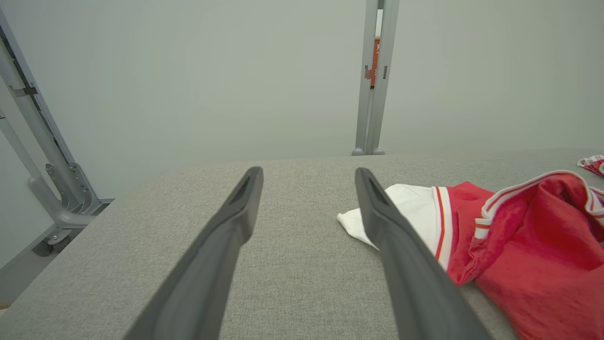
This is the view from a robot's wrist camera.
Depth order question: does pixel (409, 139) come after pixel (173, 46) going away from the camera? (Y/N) Y
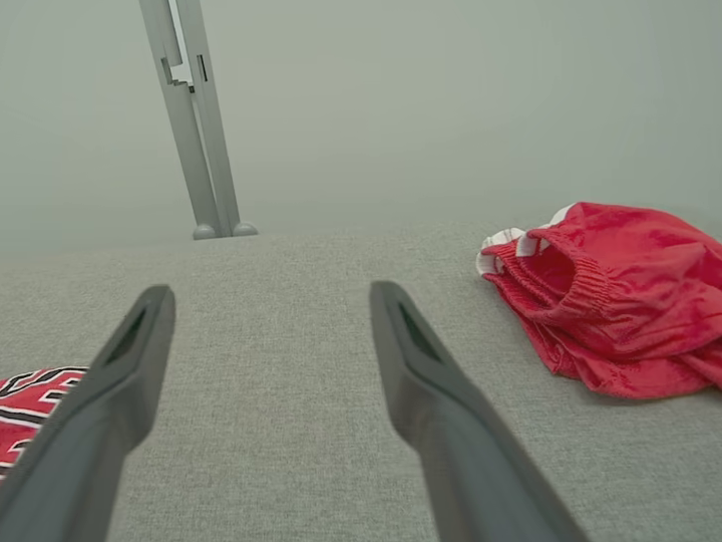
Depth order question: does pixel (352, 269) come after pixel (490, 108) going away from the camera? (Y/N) N
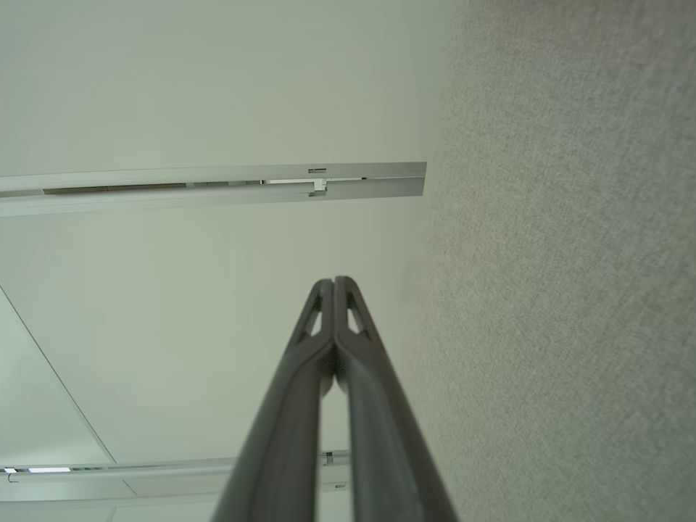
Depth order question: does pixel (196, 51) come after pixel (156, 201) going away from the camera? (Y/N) N
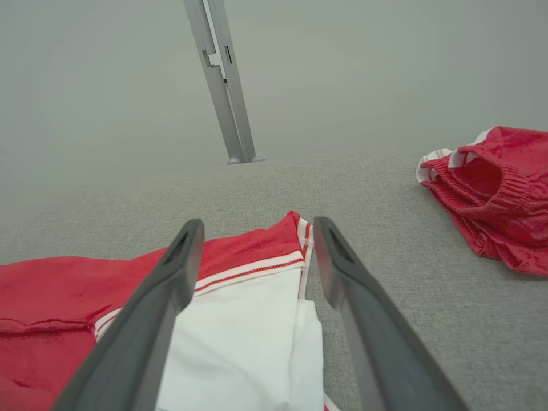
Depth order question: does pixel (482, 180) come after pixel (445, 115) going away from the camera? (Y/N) N
